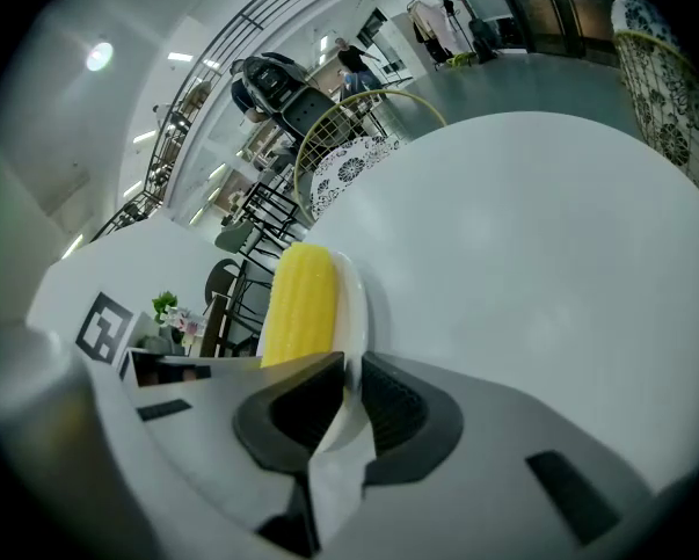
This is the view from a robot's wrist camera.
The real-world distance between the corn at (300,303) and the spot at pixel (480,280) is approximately 13cm.
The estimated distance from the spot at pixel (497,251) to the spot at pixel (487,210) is 3cm.
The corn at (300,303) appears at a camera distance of 13cm.
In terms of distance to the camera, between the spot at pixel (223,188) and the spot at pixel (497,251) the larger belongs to the spot at pixel (223,188).
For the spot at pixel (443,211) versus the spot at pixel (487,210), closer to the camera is the spot at pixel (487,210).
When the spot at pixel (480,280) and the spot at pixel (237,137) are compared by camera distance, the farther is the spot at pixel (237,137).
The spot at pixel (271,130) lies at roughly 316cm from the camera.
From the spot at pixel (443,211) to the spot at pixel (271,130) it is 500cm.
